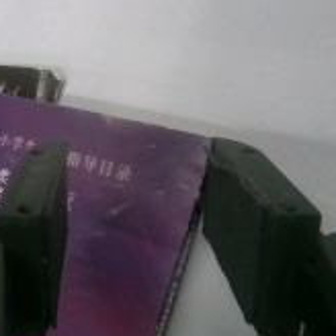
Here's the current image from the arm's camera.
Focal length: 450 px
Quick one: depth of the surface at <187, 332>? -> Around 101 mm
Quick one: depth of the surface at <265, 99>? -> Around 114 mm
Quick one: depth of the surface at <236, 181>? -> Around 80 mm
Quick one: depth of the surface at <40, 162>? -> Around 83 mm
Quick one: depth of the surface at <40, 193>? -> Around 72 mm
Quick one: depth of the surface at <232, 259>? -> Around 82 mm
